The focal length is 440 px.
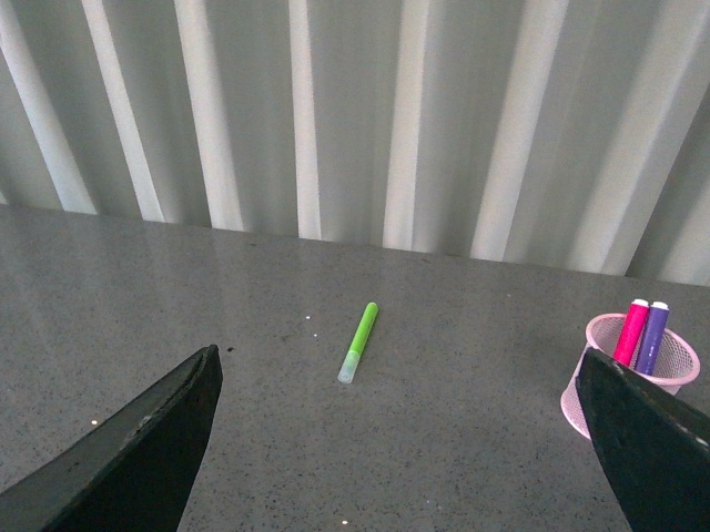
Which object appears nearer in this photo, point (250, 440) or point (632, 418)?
point (632, 418)

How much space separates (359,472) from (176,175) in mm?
592

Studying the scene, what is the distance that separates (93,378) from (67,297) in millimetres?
178

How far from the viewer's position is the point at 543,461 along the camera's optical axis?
396mm

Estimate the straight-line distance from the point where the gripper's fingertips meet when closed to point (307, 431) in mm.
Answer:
342

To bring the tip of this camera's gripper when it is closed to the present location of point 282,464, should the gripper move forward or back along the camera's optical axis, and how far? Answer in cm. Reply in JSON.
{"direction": "forward", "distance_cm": 28.1}

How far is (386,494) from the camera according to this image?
36.4cm

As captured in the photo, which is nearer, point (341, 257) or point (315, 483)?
point (315, 483)

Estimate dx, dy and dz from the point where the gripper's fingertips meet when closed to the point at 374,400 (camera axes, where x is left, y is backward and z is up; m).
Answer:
(-0.010, -0.347, -0.109)

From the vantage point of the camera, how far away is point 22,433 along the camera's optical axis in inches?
15.80

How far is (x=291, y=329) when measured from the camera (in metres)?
0.54

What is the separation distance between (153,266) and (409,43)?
472mm

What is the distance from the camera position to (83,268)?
0.64 meters

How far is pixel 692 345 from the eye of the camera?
54.5cm

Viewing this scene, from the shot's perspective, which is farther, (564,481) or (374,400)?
(374,400)

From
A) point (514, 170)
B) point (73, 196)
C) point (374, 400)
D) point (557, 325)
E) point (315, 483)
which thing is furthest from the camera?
point (73, 196)

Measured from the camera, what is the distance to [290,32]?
0.58 metres

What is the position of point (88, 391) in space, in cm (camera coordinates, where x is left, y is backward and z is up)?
(27.1, -44.5, -12.1)

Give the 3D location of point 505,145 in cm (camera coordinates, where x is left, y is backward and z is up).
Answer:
(-20.8, -61.1, 17.6)

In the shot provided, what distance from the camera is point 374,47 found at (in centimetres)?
59.1

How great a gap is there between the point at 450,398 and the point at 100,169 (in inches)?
27.64

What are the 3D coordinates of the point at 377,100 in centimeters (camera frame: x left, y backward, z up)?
(-3.2, -63.0, 24.6)

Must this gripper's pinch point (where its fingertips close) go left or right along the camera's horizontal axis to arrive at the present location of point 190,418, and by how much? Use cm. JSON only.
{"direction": "left", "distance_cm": 4.0}

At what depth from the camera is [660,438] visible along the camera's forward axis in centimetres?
7.6

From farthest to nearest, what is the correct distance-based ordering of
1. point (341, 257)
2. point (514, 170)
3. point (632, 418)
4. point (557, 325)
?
point (341, 257), point (514, 170), point (557, 325), point (632, 418)

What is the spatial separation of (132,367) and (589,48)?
2.151 ft

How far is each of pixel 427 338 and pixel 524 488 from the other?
20.1 cm
